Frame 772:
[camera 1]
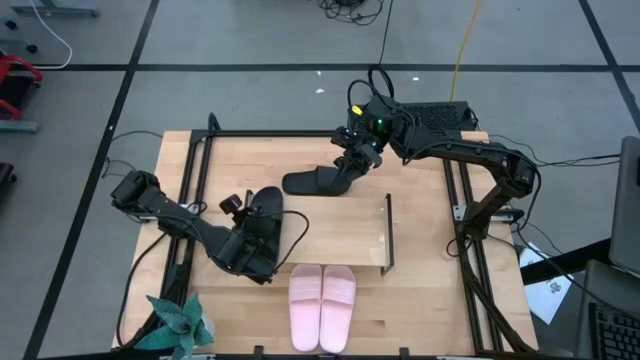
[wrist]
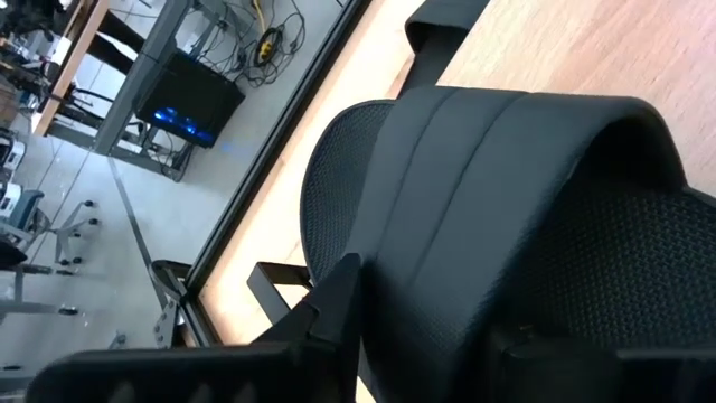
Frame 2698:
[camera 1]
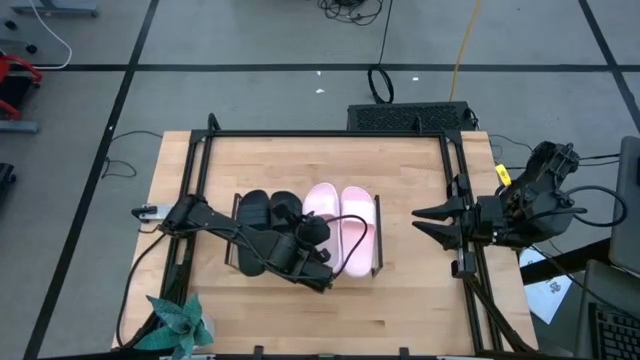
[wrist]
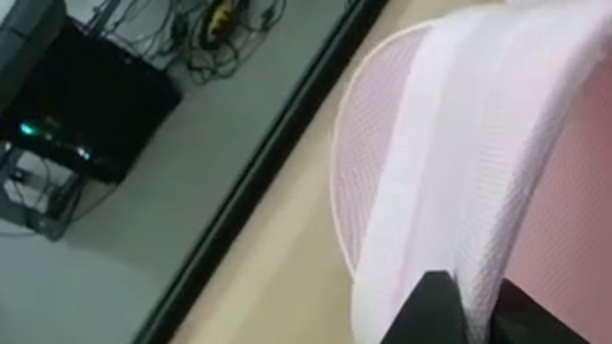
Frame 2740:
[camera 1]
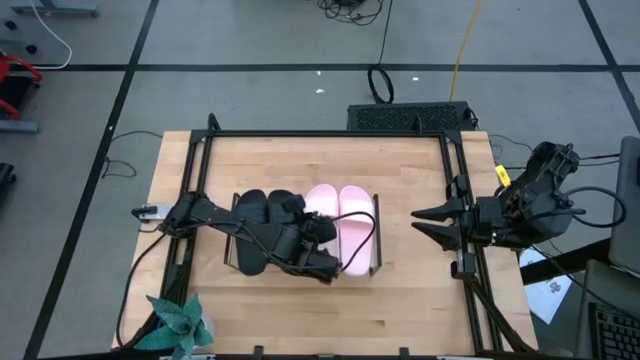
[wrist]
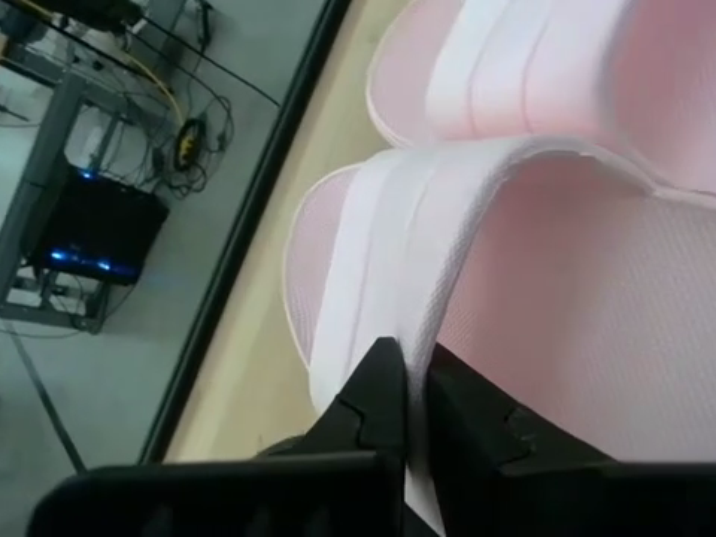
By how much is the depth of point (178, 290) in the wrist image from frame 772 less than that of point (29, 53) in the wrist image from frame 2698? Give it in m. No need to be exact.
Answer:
1.9 meters
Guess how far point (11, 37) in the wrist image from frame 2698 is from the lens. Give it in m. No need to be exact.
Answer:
about 2.4 meters
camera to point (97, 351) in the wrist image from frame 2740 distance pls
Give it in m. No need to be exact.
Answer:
about 2.6 meters
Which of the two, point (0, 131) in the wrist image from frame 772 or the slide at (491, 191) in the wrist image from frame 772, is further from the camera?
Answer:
point (0, 131) in the wrist image from frame 772
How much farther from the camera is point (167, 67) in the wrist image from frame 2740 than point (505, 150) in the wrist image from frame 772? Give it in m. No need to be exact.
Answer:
2.7 meters
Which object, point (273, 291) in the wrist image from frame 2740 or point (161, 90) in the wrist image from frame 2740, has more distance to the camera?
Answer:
point (161, 90) in the wrist image from frame 2740
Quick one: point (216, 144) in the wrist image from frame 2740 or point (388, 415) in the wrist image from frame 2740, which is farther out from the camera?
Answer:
point (216, 144) in the wrist image from frame 2740
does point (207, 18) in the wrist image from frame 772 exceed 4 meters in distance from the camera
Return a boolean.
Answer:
false
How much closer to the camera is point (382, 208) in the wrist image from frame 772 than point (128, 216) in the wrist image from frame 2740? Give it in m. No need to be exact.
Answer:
2.3 meters
